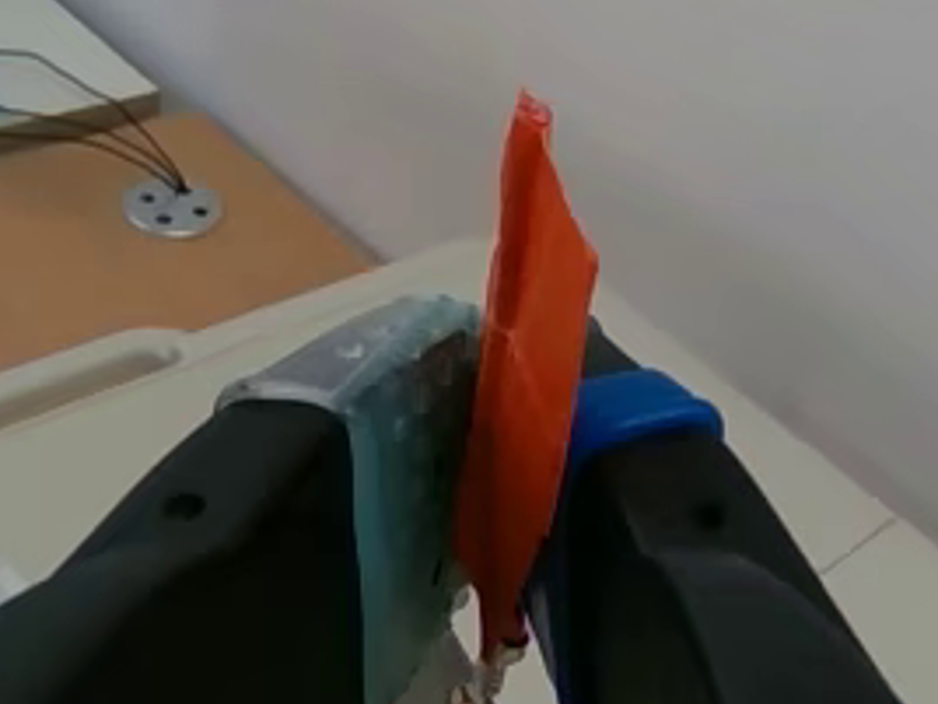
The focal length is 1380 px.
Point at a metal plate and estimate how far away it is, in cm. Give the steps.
Location: (159, 208)
Endpoints: (123, 201), (217, 216)
Apparent span = √((217 − 123)² + (216 − 201)²) = 95 px
Real span ≈ 7.3 cm
Distance from the camera = focal length × real span / apparent span = 1380 × 7.3 / 95 = 106.0 cm
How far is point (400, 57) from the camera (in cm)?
101.0
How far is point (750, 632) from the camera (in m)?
0.077
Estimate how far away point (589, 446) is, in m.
0.103
